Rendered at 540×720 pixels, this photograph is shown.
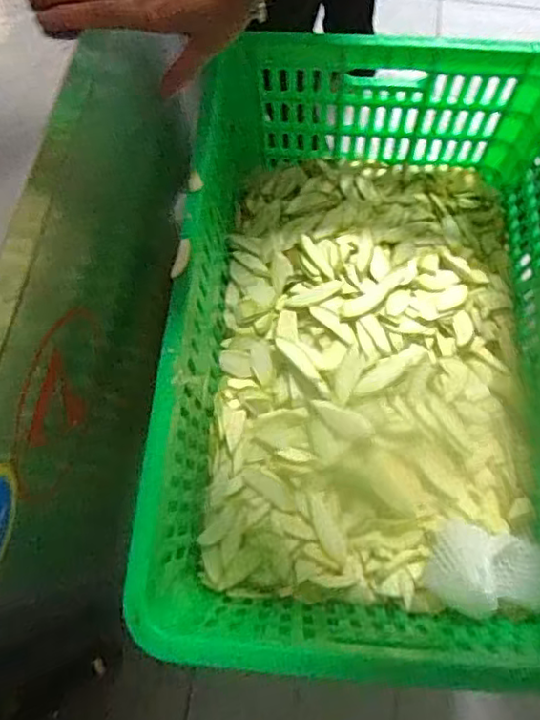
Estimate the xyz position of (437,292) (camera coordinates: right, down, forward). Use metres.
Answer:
(0.210, -0.089, 0.768)

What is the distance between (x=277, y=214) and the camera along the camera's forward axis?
82.1 cm

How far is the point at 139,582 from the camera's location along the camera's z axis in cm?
51.9

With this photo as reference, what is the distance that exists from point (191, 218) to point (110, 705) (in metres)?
0.761

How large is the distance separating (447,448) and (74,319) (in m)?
0.434

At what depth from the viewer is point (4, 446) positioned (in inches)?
23.98

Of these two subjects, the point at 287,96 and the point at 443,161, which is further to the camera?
the point at 443,161

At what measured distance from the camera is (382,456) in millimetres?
713

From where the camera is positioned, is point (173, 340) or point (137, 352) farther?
point (137, 352)

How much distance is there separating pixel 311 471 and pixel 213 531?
0.405 feet

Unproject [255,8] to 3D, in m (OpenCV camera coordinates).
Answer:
(-0.011, -0.247, 0.391)

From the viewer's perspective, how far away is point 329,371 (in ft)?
2.443

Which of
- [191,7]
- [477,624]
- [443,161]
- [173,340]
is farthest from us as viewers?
[443,161]

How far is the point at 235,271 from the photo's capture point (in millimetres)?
782

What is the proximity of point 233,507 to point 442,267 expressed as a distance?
38.1 cm

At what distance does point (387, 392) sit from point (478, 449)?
118 mm

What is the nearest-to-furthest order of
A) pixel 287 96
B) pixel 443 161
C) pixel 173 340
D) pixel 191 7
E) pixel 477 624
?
pixel 191 7 → pixel 173 340 → pixel 477 624 → pixel 287 96 → pixel 443 161

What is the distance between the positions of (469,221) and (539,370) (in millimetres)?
229

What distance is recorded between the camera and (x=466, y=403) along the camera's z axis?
0.731 m

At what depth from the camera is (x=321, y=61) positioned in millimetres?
649

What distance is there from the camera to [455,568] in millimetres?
641

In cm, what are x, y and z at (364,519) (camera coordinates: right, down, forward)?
(10.5, 16.6, 73.2)

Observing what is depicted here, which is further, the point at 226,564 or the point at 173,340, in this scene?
the point at 226,564
